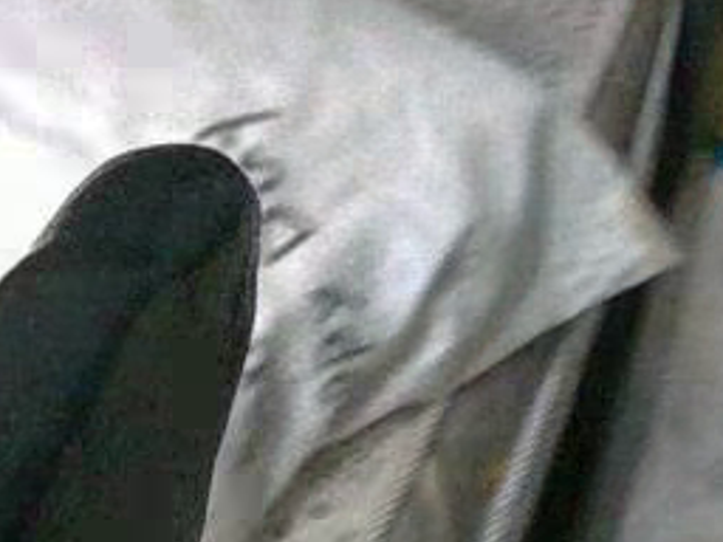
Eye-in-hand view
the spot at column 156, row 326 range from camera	3.1 in
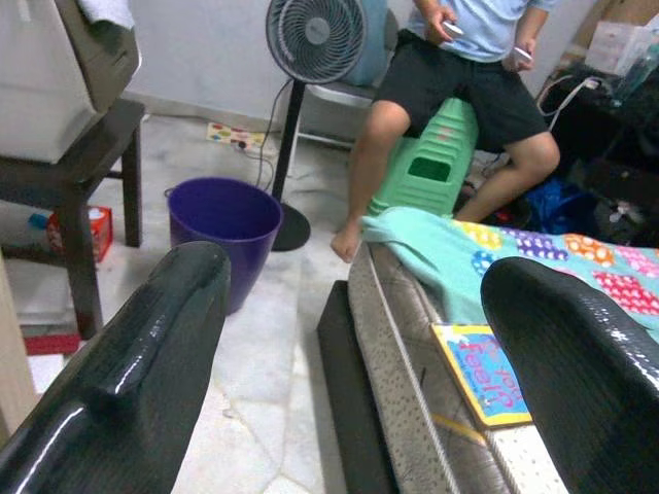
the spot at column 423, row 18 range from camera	52.8 in
